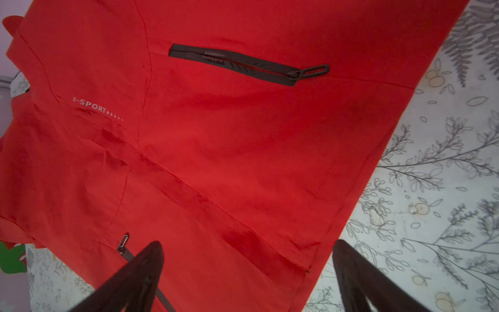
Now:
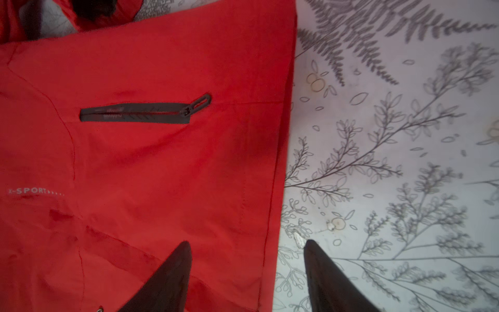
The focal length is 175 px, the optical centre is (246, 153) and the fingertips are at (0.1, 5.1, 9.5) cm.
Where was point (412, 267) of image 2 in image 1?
[490, 260]
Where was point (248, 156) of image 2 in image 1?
[349, 130]
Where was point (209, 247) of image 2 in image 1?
[277, 203]
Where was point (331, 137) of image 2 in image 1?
[437, 130]
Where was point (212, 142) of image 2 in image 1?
[313, 110]
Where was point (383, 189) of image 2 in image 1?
[479, 186]
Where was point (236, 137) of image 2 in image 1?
[343, 110]
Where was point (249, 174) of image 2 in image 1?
[343, 147]
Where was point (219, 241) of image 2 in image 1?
[290, 200]
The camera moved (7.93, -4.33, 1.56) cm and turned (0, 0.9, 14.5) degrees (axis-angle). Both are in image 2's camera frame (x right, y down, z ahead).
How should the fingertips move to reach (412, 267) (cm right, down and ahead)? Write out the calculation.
Match in image 1: (490, 260)
Lens distortion: small
Corrected for the turn = (490, 260) rotated by (0, -0.9, -14.5) degrees = (500, 195)
Disparity in x = 500 − 412 = 88 px
Pixels from centre = 500 − 246 = 254 px
Depth = (focal length × move right − pixels from centre × move ahead) / disparity = (175 × 7.93 − 254 × 1.56) / 88 = (1387.75 − 396.24) / 88 = 991.51 / 88 = 11.3 cm
Right of the camera ≈ 10.8 cm
Down from the camera ≈ 6.9 cm
From the fingertips = (right, down, depth) − fingertips = (10.8, 6.9, 11.3) − (0.1, 5.1, 9.5) = (10.7, 1.8, 1.8) cm
If I closed now, would that point be between the fingertips? no
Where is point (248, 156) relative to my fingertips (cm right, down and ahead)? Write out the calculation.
Match in image 1: (349, 130)
Lens distortion: small
Corrected for the turn = (349, 130) rotated by (0, -0.9, -14.5) degrees = (336, 106)
Disparity in x = 336 − 248 = 88 px
Pixels from centre = 336 − 246 = 90 px
Depth = (focal length × move right − pixels from centre × move ahead) / disparity = (175 × 7.93 − 90 × 1.56) / 88 = (1387.75 − 140.4) / 88 = 1247.35 / 88 = 14.2 cm
Right of the camera = (x − centre x) × depth / focal length = (248 − 246) × 14.2 / 175 = 0.2 cm
Down from the camera = (y − centre y) × depth / focal length = (156 − 153) × 14.2 / 175 = 0.2 cm
From the fingertips = (right, down, depth) − fingertips = (0.2, 0.2, 14.2) − (0.1, 5.1, 9.5) = (0.1, -4.9, 4.7) cm
If I closed now, would that point be between the fingertips? no
